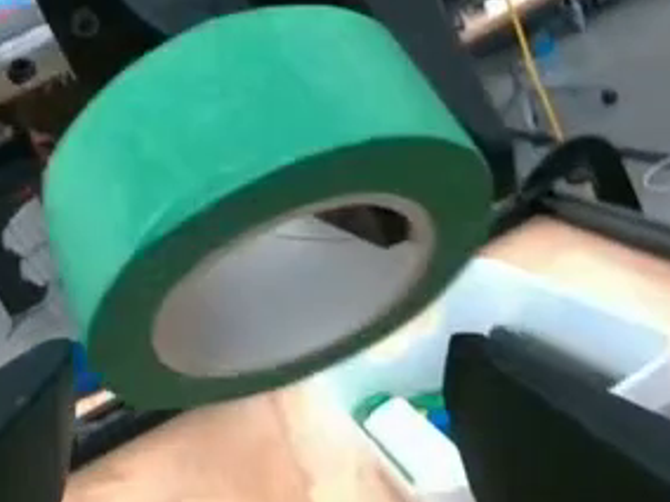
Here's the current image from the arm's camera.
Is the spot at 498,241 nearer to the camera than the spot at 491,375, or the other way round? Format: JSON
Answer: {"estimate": "spot at 491,375"}
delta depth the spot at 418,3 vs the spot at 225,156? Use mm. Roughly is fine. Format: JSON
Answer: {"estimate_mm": 44}
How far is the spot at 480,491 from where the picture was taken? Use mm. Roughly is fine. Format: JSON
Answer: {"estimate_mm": 102}
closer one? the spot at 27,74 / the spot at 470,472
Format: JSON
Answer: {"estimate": "spot at 470,472"}
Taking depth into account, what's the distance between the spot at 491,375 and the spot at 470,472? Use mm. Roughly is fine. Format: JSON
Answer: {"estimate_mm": 15}
